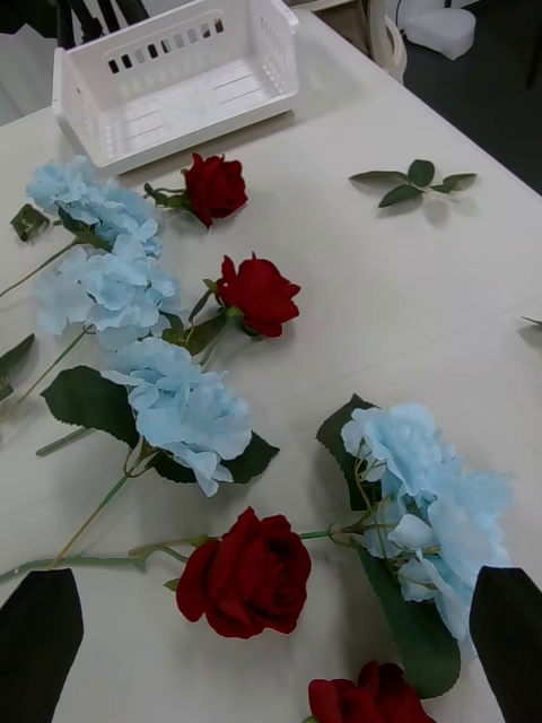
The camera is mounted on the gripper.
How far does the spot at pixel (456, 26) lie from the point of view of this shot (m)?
2.023 metres.

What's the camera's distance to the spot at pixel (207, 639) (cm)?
32.7 centimetres.

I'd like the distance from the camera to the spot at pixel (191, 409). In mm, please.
351 millimetres.

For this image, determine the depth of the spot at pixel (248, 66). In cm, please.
80.8 centimetres.

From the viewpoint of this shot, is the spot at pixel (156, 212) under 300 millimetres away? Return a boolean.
False

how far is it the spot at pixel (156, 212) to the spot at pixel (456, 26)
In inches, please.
86.7 inches.

